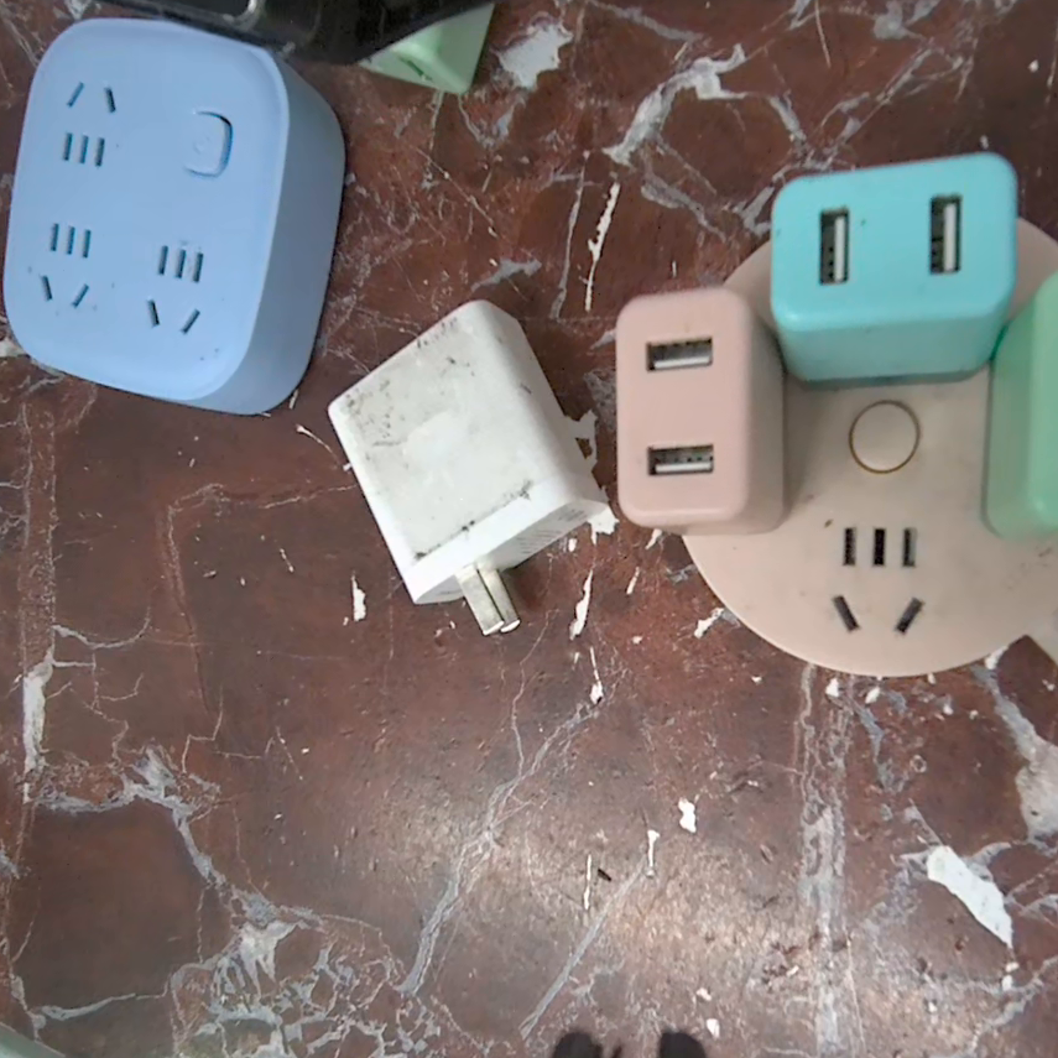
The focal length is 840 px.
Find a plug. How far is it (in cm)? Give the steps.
Pixel: (890, 239)
Edges: (772, 274), (1016, 264)
Span in pixels = √((1016 - 772)² + (274 - 264)²) = 244 px
True span ≈ 4.0 cm
Distance from the camera = focal length × true span / span in pixels = 840 × 4.0 / 244 = 13.8 cm
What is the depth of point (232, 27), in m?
0.144
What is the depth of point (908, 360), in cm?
16.4
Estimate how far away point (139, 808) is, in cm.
29.0
